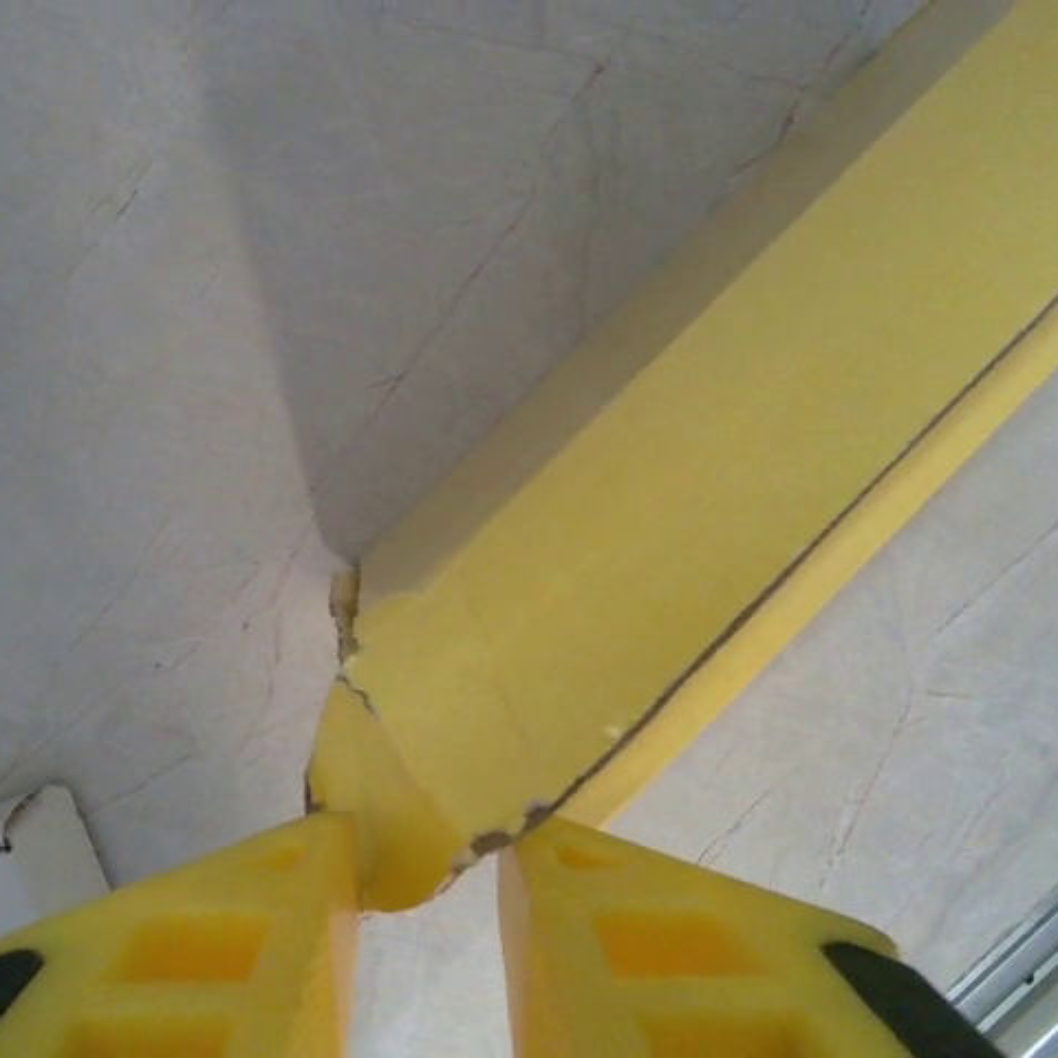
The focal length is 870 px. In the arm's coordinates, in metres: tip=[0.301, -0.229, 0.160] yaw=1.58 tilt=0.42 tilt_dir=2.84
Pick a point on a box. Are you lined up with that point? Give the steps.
Box: at (721, 463)
Going straight down, the gripper lands at: (429, 859)
Offset right in the image ≈ 0.033 m
Offset up in the image ≈ 0.042 m
Image right, in the arm's axes = (cos(yaw), sin(yaw)) = (cos(1.58), sin(1.58)) = (-0.009, 1.000)
Image up, in the arm's axes = (-sin(yaw), cos(yaw)) = (-1.000, -0.009)
Move = offset right × image right + offset up × image up = 0.033 × (-0.009, 1.000) + 0.042 × (-1.000, -0.009) = (-0.042, 0.033) m
Goal = tip + move = (0.301, -0.229) + (-0.042, 0.033) = (0.259, -0.196) m
Length of the move = √((-0.042)² + 0.033²) = 0.053 m
Lined up (within 0.02 m)? 0.053 ≥ 0.02, so no
